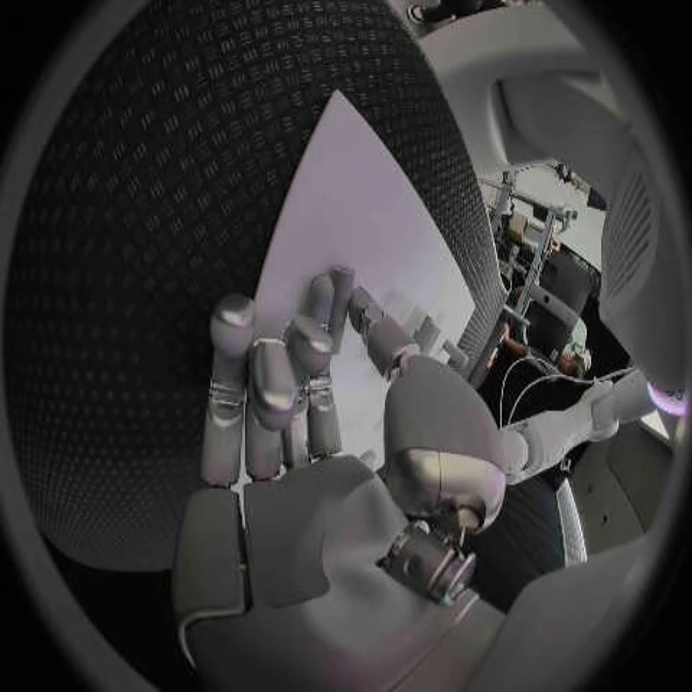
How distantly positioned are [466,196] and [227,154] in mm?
236

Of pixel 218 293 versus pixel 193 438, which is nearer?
pixel 218 293

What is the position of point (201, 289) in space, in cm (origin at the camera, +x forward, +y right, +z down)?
(8.6, -7.5, -2.4)

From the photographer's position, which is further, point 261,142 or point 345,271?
point 345,271

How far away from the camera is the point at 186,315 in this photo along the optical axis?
0.087 meters

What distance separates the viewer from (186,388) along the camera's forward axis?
103 millimetres

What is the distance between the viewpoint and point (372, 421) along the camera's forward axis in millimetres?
270

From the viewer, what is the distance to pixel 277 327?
4.63 inches

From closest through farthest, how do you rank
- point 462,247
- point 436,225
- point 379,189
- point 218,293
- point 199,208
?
point 199,208, point 218,293, point 379,189, point 436,225, point 462,247

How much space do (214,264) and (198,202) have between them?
0.089ft

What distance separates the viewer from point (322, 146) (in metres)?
0.083

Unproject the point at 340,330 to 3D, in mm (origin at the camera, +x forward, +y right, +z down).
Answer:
(136, 0, -8)

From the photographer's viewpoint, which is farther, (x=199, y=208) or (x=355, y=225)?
(x=355, y=225)

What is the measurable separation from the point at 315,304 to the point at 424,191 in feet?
0.401

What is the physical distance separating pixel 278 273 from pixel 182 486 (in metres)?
0.187

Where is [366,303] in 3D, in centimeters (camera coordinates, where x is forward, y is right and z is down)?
(12.1, 1.6, -2.1)

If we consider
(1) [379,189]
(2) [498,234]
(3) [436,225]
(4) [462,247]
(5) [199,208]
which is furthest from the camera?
(2) [498,234]

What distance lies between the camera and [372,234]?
0.416ft

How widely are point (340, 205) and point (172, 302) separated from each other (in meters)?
0.105

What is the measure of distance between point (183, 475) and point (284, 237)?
0.184 m

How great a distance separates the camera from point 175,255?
0.072 metres

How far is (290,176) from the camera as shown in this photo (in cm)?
8.6

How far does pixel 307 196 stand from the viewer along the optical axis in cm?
9.2
